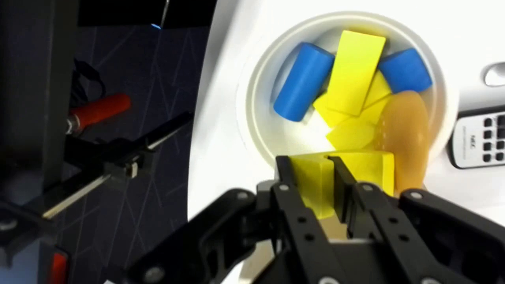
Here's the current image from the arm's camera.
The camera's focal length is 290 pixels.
If a hook dragged the yellow block at 360,45 horizontally until it reached the nearer side edge of the picture, would it move right or left?
[A] left
[B] right
[B]
If the yellow block at 360,45 were slid straight up to the top edge of the photo, would it still be in the right half?
[A] yes
[B] no
[A]
